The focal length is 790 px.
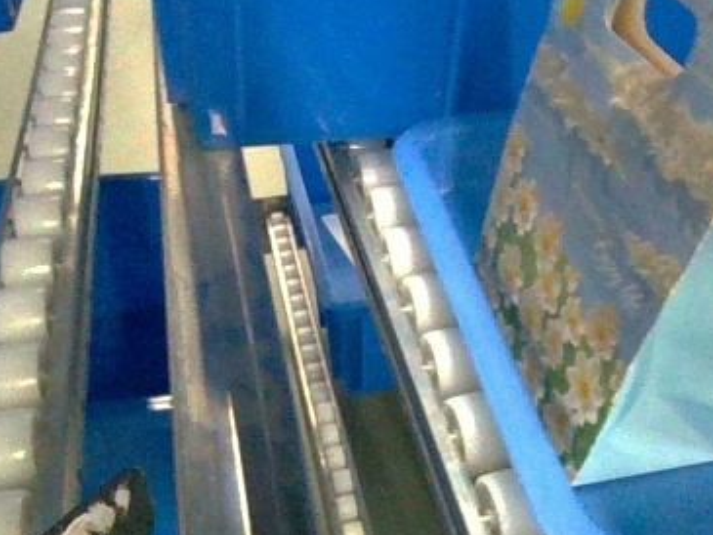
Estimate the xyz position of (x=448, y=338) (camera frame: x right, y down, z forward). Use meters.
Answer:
(0.036, 0.027, 0.301)

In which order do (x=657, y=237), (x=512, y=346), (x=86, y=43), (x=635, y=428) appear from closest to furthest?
(x=657, y=237) → (x=635, y=428) → (x=512, y=346) → (x=86, y=43)

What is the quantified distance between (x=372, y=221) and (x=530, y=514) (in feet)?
0.58

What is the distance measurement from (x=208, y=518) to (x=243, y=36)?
8.36 inches

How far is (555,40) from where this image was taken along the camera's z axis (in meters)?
0.27

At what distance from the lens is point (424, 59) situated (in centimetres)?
37.8

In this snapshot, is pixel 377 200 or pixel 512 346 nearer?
pixel 512 346

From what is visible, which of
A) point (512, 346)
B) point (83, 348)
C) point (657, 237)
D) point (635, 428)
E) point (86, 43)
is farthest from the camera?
point (86, 43)

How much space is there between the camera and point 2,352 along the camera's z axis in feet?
1.03

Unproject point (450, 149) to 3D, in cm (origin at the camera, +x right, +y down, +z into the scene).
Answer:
(4.7, -5.9, 39.1)

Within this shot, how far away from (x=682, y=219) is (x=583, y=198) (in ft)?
0.17

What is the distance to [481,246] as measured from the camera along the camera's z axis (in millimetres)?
337

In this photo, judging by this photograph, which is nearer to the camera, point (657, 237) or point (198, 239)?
point (657, 237)

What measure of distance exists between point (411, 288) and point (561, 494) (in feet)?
0.43

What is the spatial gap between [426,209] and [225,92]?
0.364 ft

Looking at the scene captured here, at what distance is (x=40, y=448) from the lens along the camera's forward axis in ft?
0.94

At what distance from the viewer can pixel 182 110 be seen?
39.5 centimetres

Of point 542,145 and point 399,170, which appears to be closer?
point 542,145

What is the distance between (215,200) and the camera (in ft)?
1.16

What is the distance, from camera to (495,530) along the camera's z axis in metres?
0.25

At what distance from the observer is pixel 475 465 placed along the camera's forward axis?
26.8cm

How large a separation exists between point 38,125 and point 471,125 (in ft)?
0.79

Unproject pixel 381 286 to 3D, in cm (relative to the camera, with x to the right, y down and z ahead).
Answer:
(1.2, 0.8, 34.9)
